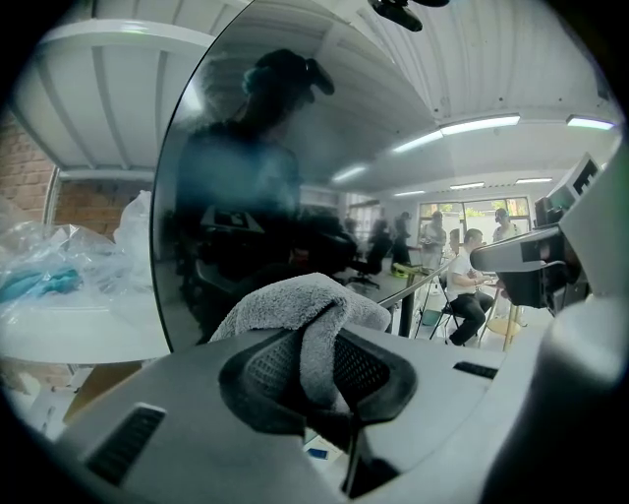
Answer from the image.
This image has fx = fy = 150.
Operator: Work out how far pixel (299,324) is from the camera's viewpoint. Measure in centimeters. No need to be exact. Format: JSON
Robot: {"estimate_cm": 9}
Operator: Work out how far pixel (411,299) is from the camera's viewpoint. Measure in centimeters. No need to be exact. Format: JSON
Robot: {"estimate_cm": 54}
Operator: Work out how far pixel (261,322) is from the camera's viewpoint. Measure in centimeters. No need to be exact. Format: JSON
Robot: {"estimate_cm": 9}
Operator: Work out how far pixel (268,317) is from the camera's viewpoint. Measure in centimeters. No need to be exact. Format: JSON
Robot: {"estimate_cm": 9}
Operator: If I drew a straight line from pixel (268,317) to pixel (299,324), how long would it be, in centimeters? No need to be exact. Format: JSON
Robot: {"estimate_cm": 2}
